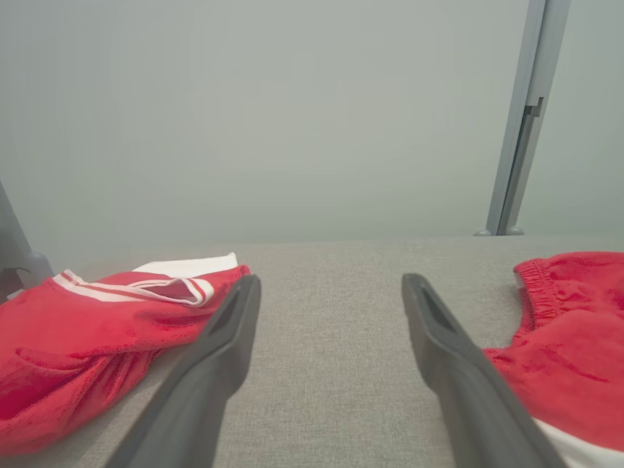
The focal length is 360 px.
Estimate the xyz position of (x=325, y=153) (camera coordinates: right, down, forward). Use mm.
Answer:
(27, -149, 670)

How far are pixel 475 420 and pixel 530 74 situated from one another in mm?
729

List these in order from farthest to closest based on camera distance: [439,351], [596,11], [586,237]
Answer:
[596,11] > [586,237] > [439,351]

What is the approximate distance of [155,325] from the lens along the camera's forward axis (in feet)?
0.83

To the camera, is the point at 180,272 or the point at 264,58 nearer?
the point at 180,272

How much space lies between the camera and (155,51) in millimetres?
593

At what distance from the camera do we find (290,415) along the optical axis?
224 millimetres

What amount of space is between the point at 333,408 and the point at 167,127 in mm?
582

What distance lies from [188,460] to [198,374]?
1.5 centimetres

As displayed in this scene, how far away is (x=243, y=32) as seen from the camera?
58.1cm

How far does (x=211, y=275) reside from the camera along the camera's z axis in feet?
0.95

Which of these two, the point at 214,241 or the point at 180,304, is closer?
the point at 180,304

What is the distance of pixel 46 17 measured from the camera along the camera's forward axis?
0.57 meters

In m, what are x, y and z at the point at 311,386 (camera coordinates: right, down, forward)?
(0.000, 0.103, 0.242)

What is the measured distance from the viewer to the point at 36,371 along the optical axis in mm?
197

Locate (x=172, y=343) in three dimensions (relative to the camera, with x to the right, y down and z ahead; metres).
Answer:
(-0.096, 0.077, 0.256)

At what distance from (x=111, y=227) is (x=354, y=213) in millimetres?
487

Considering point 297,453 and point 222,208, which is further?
point 222,208

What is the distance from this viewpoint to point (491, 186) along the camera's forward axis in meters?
0.70

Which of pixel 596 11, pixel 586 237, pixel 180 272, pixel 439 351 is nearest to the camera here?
pixel 439 351

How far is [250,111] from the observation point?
0.64 meters

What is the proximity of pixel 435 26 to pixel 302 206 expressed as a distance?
391mm

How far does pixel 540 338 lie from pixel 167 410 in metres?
0.22
